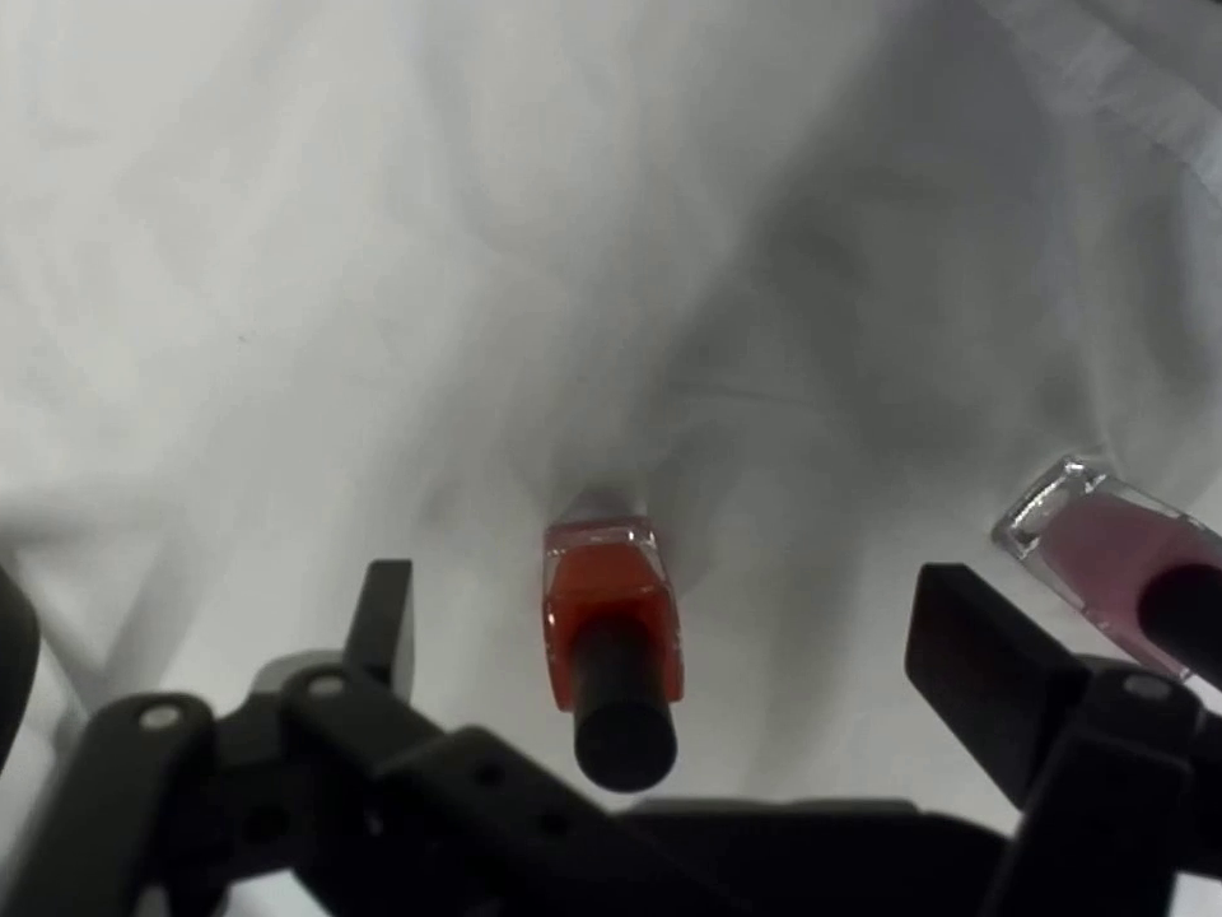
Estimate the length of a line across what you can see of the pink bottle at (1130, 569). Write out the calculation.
Physical span ≈ 2.8 cm
Edges: (1087, 621), (1179, 511)
Span in pixels = √((1179 − 1087)² + (621 − 511)²) = 143 px
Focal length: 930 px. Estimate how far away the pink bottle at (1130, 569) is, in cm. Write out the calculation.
Depth = focal length × physical span / span in pixels = 930 × 2.8 / 143 = 18.2 cm
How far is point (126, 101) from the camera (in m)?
0.21
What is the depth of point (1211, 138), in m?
0.20
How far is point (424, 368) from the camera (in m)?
0.22
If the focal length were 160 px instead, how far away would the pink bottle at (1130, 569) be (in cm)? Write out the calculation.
Depth = focal length × physical span / span in pixels = 160 × 2.8 / 143 = 3.1 cm
